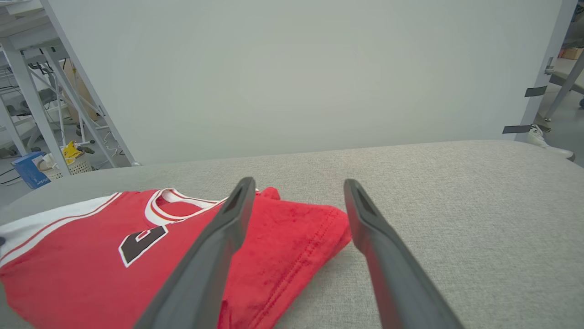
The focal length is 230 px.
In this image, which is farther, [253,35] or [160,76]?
[160,76]

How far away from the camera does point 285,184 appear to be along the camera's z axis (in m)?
0.330

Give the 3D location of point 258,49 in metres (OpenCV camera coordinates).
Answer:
(-0.077, -0.276, 0.534)

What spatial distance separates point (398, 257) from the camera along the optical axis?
0.067 meters

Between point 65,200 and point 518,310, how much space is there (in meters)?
0.629

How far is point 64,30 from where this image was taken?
578 mm

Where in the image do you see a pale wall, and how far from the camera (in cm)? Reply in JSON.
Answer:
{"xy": [292, 69], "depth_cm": 54.8}

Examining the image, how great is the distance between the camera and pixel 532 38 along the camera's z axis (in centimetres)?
43.8

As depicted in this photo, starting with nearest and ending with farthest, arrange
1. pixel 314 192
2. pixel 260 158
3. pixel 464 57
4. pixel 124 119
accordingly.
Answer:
pixel 314 192 < pixel 260 158 < pixel 464 57 < pixel 124 119

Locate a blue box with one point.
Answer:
(31, 168)

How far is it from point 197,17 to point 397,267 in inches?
25.09

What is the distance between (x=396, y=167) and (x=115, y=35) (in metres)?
0.745

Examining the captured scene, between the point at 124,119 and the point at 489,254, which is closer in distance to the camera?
the point at 489,254

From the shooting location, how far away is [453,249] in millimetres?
204

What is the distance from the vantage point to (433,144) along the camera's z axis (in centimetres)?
39.6

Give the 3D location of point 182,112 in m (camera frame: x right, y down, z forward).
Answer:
(-0.323, -0.152, 0.662)

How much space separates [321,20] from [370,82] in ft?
0.589

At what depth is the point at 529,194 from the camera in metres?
0.251

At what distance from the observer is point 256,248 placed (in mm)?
193
